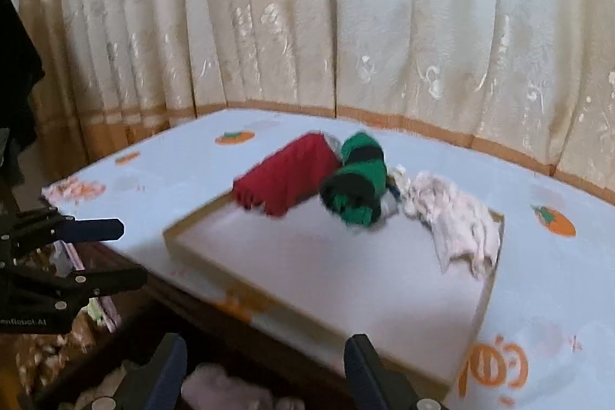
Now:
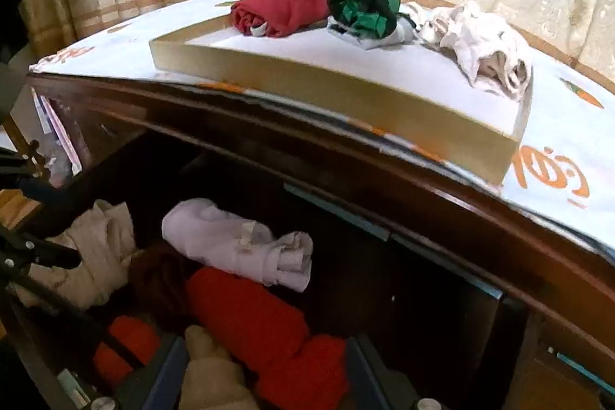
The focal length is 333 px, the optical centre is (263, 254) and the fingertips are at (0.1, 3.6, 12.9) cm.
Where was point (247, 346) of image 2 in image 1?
out of view
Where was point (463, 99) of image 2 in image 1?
[430, 299]
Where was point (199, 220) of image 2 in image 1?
[213, 388]
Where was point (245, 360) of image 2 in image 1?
out of view
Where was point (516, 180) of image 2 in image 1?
[458, 391]
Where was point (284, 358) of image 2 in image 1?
out of view
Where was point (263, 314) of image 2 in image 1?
out of view
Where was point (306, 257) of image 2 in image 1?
out of view
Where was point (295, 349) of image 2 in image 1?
out of view
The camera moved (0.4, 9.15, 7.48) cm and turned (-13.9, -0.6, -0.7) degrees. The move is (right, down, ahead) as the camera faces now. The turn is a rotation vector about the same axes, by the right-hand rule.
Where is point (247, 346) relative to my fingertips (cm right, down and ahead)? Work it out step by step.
Same point in image 1: out of view, so can't triangulate
Depth by eye ≈ 22.2 cm
Right of the camera ≈ -1.1 cm
Down from the camera ≈ 6.3 cm
From the fingertips = (right, down, depth) - fingertips = (-1.1, 6.3, 22.2) - (0.1, 3.6, 12.9) = (-1.2, 2.7, 9.3) cm
Between the fingers? no
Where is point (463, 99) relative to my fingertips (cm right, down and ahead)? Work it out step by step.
Same point in image 1: (430, 299)
Lens distortion: too large to triangulate
Depth by eye ≈ 19.8 cm
Right of the camera ≈ 15.0 cm
Down from the camera ≈ -11.7 cm
From the fingertips = (right, down, depth) - fingertips = (15.0, -11.7, 19.8) - (0.1, 3.6, 12.9) = (14.9, -15.3, 6.9) cm
Between the fingers? no
